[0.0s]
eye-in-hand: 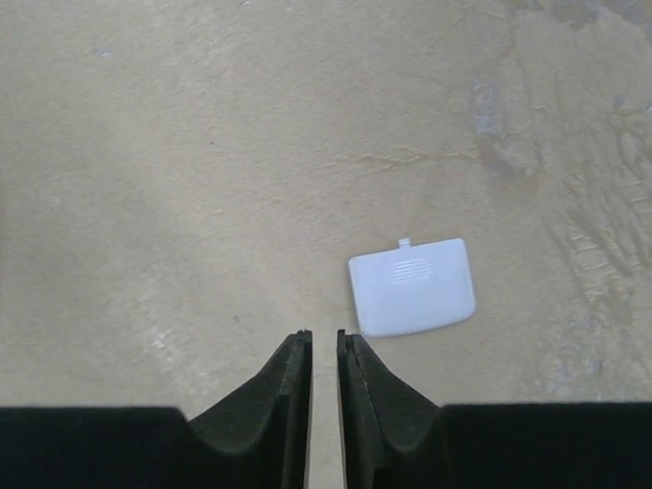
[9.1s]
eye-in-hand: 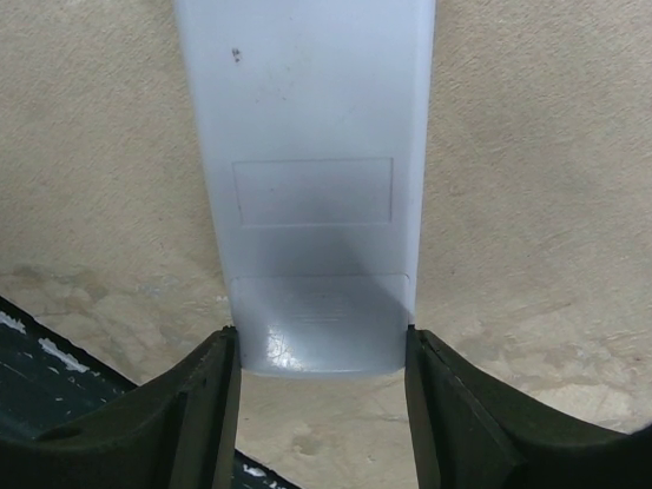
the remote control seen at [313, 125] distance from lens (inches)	4
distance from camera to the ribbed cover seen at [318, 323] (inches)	6
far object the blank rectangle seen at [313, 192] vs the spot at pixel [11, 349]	spot at pixel [11, 349]
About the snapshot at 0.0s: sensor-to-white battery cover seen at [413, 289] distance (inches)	8
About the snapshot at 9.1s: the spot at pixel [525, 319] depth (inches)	7
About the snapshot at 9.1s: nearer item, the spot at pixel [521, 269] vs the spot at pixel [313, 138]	spot at pixel [313, 138]
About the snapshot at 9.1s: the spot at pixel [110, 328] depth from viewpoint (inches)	7
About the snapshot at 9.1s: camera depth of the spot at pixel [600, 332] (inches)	7
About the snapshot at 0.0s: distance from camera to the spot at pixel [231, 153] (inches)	8
